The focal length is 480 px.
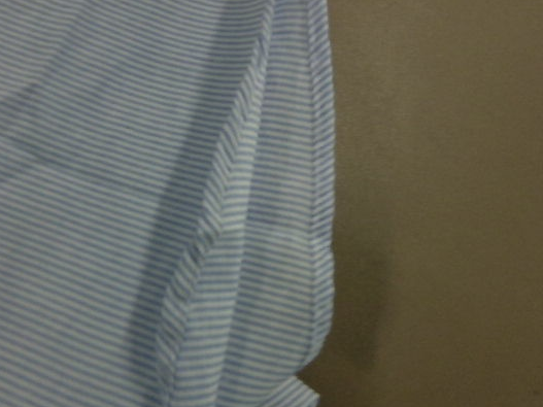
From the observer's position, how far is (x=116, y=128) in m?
0.18

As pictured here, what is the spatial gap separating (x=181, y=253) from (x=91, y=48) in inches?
3.45

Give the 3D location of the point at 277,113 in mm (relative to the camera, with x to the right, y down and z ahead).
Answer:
(3, -37, 198)

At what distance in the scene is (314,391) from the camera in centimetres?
18.7

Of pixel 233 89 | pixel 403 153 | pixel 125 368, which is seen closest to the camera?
pixel 125 368

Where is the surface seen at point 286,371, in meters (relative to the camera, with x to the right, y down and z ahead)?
(0.006, 0.060, 0.172)

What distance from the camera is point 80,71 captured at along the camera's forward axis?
181 mm

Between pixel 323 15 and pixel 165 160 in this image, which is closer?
pixel 165 160

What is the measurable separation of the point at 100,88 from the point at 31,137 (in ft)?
0.10

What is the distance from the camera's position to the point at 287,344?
0.17 metres

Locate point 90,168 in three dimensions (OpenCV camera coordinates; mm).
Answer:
(-67, -13, 176)

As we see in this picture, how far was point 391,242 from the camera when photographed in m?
0.21

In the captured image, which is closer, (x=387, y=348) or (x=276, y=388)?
(x=276, y=388)

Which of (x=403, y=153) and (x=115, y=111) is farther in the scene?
(x=403, y=153)

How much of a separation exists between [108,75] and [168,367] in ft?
0.36

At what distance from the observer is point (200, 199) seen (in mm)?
183

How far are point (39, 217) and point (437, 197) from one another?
6.53 inches

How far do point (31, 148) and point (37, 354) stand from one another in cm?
7.2

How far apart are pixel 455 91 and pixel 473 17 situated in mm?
47

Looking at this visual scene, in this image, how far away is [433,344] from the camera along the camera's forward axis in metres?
0.20

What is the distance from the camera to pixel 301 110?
0.651 feet

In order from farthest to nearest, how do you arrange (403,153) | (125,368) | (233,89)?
(403,153), (233,89), (125,368)

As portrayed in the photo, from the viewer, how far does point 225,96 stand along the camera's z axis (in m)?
0.19
